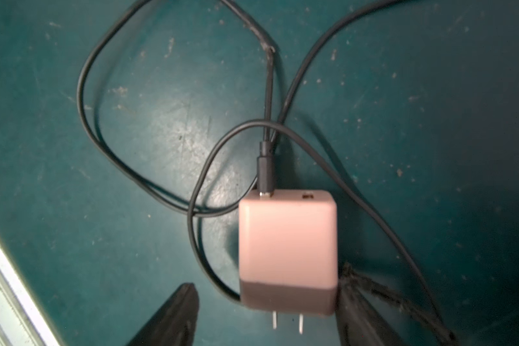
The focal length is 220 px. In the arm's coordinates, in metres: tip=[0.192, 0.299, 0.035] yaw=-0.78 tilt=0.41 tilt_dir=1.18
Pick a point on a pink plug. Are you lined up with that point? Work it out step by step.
Pink plug: at (286, 249)
Spot straight below the gripper: (262, 297)
Error right in the picture ~ 0.011 m
Error up in the picture ~ 0.025 m
Picture right, in the arm's axes = (cos(yaw), sin(yaw)) = (cos(-0.78), sin(-0.78)) = (0.711, -0.703)
Picture up, in the arm's axes = (-sin(yaw), cos(yaw)) = (0.703, 0.711)
Move = error right * picture right + error up * picture up = 0.011 * (0.711, -0.703) + 0.025 * (0.703, 0.711) = (0.025, 0.010) m
Target = tip + move = (0.192, 0.299) + (0.025, 0.010) = (0.217, 0.309) m
Distance to move = sqrt(0.025**2 + 0.010**2) = 0.027 m
Lined up (within 0.02 m)? 0.027 >= 0.02, so no
